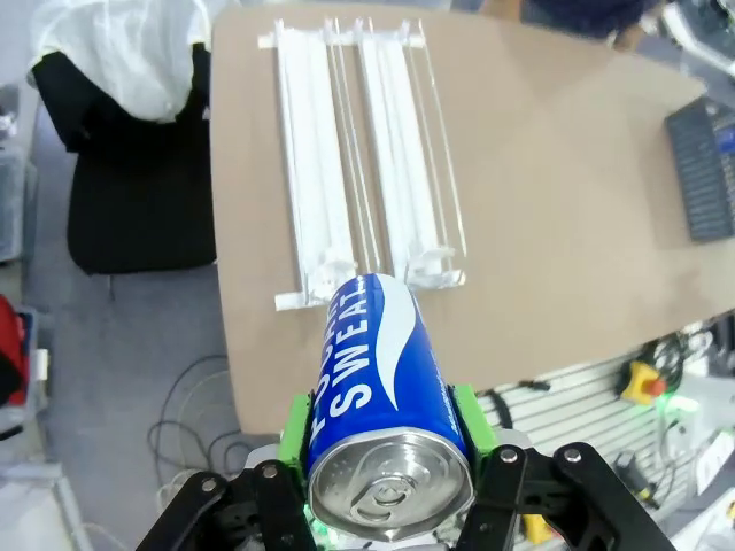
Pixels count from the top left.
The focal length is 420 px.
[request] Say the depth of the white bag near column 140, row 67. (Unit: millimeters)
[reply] I'd say 709 mm.
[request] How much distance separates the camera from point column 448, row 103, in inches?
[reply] Somewhere near 22.6 in.
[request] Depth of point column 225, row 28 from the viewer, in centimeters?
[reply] It's 50.5 cm away.
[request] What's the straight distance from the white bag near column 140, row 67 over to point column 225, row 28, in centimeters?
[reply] Somewhere around 35.3 cm.
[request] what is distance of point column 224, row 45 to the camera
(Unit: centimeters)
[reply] About 50.4 cm from the camera.
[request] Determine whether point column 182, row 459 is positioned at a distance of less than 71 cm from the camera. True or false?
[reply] false
